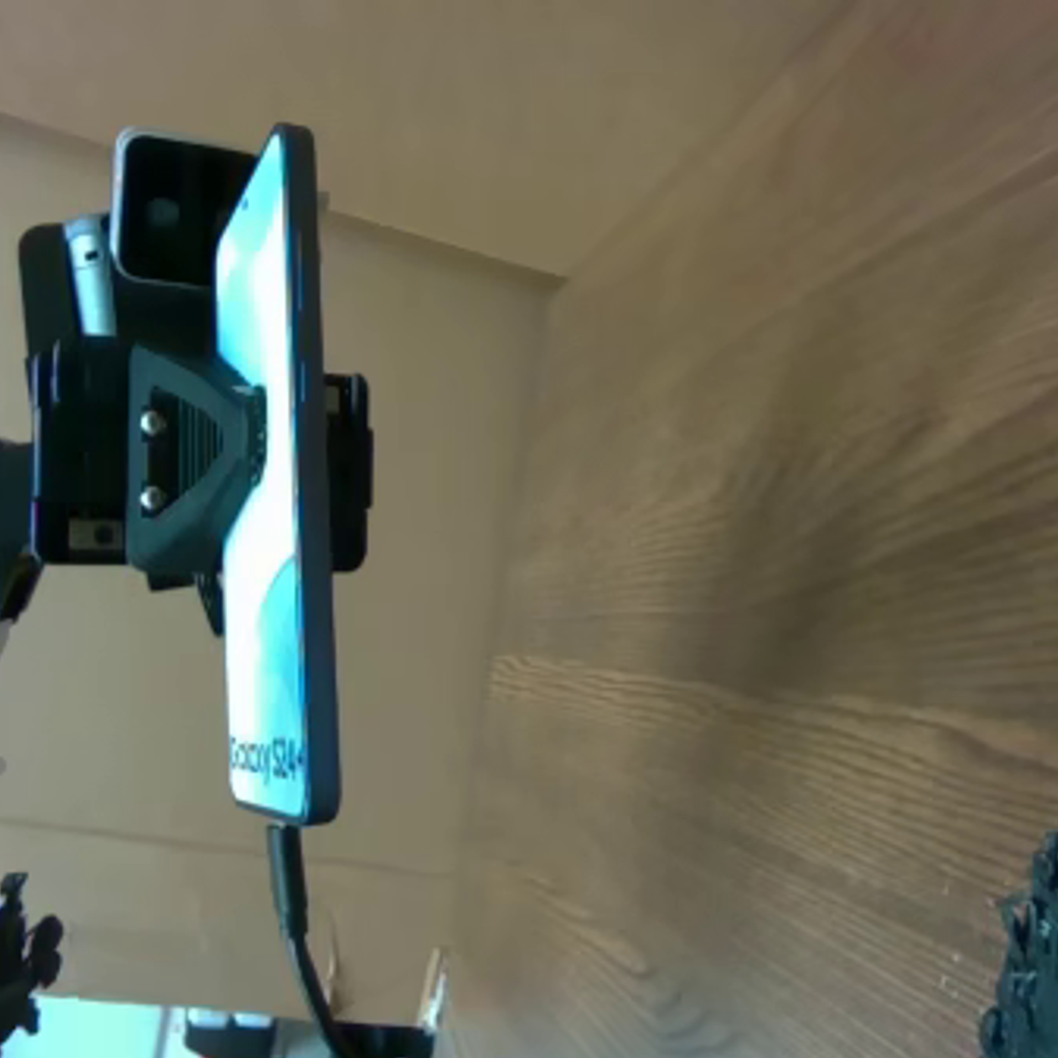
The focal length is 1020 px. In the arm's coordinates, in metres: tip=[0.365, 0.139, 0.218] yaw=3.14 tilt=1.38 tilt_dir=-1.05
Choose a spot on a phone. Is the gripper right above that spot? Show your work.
Phone: pixel (268, 249)
Going straight down, the gripper lands: right of the picture
Offset right in the picture: about -0.073 m
Offset up in the picture: about 0.165 m
Picture right, in the arm's axes = (cos(yaw), sin(yaw)) = (cos(3.14), sin(3.14)) = (-1.000, 0.002)
Picture up, in the arm's axes = (-sin(yaw), cos(yaw)) = (-0.002, -1.000)
Move = offset right * picture right + offset up * picture up = -0.073 * (-1.000, 0.002) + 0.165 * (-0.002, -1.000) = (0.073, -0.165) m
New position = tip + move = (0.365, 0.139) + (0.073, -0.165) = (0.438, -0.026) m
Length of the move = sqrt(0.073^2 + (-0.165)^2) = 0.180 m
Lined up (within 0.02 m)? 0.180 >= 0.02, so no
